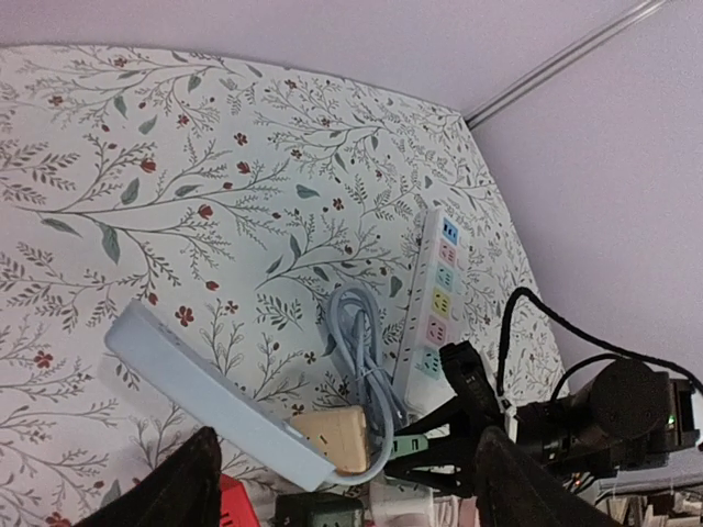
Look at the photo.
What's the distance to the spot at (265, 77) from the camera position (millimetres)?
The spot at (265, 77) lies at roughly 463 millimetres from the camera.

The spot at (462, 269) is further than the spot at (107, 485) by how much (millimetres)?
Subtracting the depth of the spot at (107, 485) from that of the spot at (462, 269) gives 320 millimetres.

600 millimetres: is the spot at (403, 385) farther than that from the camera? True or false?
False

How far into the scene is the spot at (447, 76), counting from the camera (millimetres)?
The camera is separated from the spot at (447, 76) by 662 millimetres.

